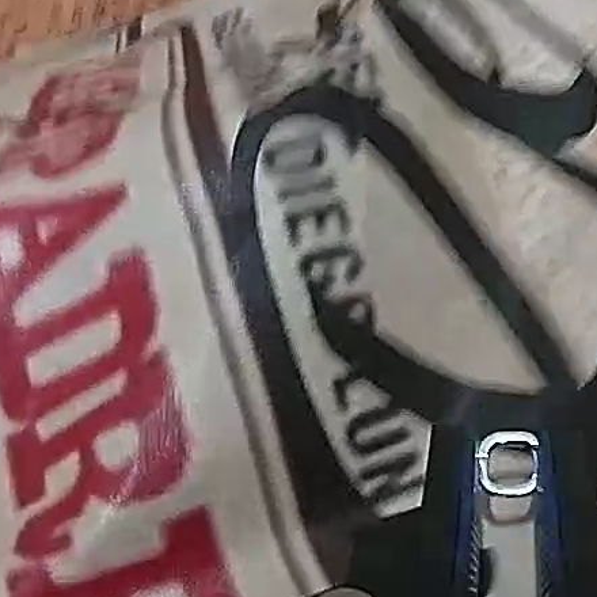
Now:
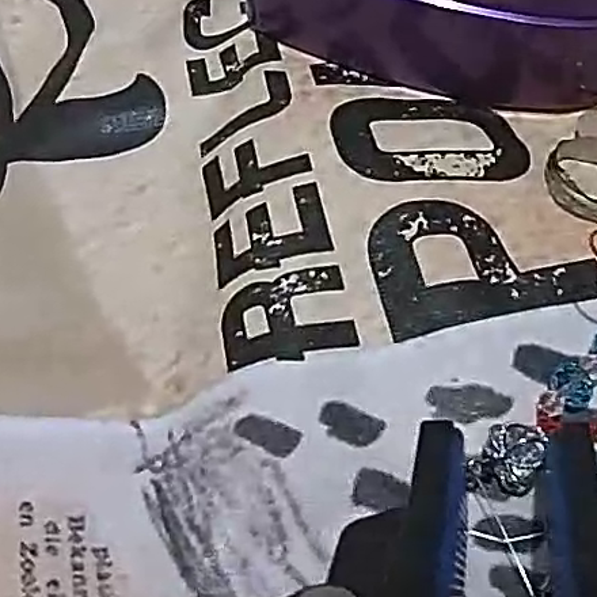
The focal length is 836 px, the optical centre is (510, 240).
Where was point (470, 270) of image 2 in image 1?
out of view
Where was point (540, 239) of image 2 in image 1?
out of view
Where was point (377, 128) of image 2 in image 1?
out of view
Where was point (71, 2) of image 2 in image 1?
out of view
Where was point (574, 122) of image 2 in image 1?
out of view
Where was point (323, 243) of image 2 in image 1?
out of view
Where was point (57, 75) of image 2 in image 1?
out of view
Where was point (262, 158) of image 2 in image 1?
out of view
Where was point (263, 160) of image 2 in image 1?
out of view
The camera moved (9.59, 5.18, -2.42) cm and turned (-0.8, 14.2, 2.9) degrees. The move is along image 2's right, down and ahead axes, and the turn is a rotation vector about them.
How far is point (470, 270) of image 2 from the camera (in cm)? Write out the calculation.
In image 1: out of view, so can't triangulate
Depth by eye ≈ 14.8 cm
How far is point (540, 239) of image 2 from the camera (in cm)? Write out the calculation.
In image 1: out of view, so can't triangulate
Depth by eye ≈ 15.9 cm
